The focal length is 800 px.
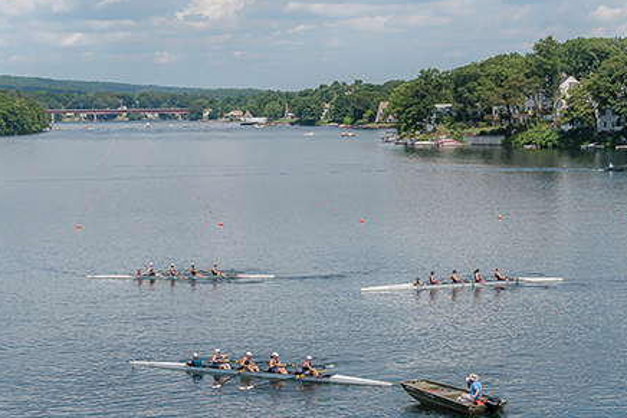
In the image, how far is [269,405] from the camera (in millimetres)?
41612

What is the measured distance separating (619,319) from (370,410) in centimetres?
2199

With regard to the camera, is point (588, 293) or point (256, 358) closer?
point (256, 358)

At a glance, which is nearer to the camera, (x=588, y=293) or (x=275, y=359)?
(x=275, y=359)

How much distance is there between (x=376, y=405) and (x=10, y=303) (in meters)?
32.5

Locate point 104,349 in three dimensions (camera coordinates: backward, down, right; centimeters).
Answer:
(-4914, 866, -1283)

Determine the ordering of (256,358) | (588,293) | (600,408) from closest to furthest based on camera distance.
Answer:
(600,408) < (256,358) < (588,293)

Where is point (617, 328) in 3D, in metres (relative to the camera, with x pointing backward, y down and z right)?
(-51.27, 7.76, 19.76)

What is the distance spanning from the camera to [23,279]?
67.7 metres

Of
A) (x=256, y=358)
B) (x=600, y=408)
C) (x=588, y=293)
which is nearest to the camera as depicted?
(x=600, y=408)

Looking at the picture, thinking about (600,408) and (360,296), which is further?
(360,296)

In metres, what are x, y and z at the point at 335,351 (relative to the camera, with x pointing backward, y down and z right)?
(-48.12, 8.62, 1.35)

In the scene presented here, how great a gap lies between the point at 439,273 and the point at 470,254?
26.8ft

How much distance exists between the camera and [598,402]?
39.9 m

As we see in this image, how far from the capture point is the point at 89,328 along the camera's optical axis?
176 ft

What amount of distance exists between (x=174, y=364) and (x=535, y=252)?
133 ft

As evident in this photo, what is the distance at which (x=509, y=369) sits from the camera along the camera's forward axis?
4445 centimetres

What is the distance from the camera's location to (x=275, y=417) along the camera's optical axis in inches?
1579

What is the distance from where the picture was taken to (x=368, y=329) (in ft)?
171

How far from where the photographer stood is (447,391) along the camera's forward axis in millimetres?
40289

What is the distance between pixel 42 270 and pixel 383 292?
101 ft

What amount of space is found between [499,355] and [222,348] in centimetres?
1683

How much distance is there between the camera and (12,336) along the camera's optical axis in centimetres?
5243
